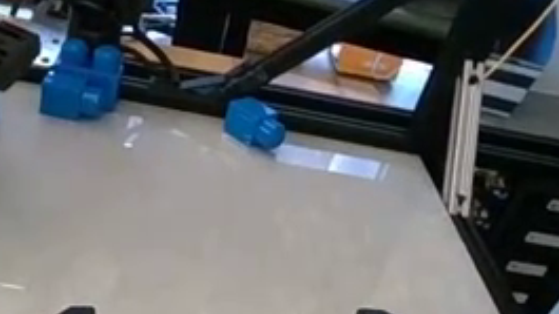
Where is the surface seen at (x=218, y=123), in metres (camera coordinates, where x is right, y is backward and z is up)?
(-0.064, -0.698, 0.033)

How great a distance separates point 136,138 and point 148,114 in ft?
0.163

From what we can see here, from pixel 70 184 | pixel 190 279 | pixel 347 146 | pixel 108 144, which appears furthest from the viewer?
pixel 347 146

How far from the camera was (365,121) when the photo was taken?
0.759m

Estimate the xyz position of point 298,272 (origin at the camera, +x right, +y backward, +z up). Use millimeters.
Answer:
(13, -523, -88)

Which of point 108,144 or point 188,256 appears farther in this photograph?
point 108,144

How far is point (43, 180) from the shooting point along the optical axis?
533 mm

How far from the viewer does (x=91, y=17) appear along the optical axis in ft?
2.140

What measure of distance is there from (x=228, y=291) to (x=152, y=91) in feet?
0.924

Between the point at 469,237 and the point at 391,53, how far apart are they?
34.8 cm

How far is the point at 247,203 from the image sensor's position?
585 mm

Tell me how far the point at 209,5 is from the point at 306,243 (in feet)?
1.776

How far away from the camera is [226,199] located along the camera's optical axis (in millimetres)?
582

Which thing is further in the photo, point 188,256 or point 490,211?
point 490,211

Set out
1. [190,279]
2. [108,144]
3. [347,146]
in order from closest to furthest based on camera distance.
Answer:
[190,279] < [108,144] < [347,146]

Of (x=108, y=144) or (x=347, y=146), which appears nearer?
(x=108, y=144)

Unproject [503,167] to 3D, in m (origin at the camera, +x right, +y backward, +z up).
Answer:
(0.226, -0.771, -0.014)

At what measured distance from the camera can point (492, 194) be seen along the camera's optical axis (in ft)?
2.574

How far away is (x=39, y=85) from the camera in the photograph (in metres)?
0.664

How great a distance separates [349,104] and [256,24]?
30.1 cm

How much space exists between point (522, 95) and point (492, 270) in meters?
2.753

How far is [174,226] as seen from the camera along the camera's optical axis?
0.529 m

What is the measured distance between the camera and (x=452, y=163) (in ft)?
2.279
